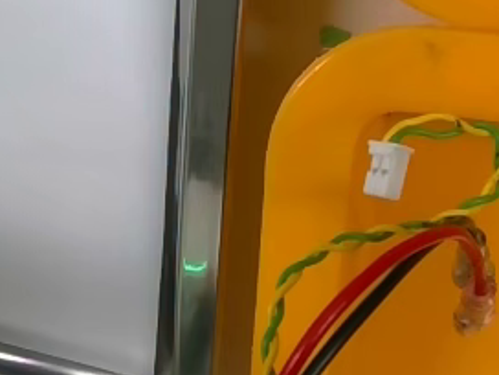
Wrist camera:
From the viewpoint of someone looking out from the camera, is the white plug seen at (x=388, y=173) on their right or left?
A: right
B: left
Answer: A: right
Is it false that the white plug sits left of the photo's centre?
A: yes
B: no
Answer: A: yes
